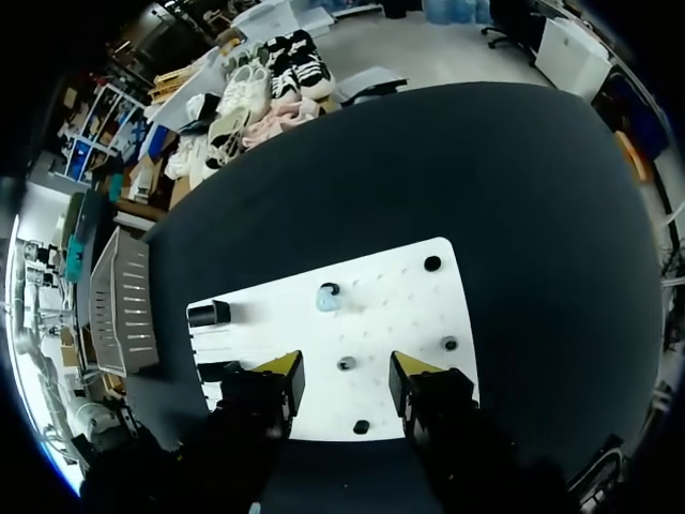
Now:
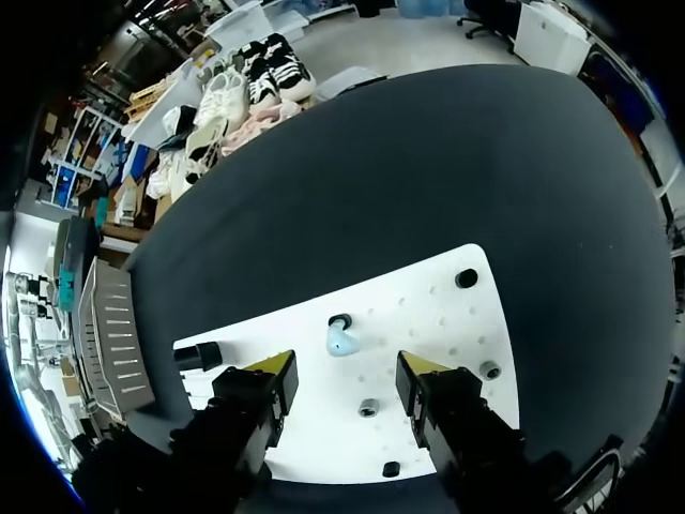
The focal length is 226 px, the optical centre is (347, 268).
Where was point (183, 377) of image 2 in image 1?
[192, 336]
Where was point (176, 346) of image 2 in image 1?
[190, 307]
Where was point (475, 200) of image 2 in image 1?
[450, 203]
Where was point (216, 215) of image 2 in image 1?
[237, 199]
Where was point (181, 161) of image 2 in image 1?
[202, 145]
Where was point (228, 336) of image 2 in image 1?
[238, 299]
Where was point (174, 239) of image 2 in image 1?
[197, 216]
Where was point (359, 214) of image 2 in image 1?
[353, 207]
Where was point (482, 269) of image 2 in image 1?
[449, 259]
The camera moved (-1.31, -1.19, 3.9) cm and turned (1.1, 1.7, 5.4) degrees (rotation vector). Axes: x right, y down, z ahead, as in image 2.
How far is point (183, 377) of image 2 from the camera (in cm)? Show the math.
In image 1: (192, 336)
Lens distortion: too large to triangulate
Depth by eye ~ 18.1 cm
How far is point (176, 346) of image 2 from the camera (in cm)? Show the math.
In image 1: (190, 307)
Lens distortion: too large to triangulate
Depth by eye ~ 18.4 cm
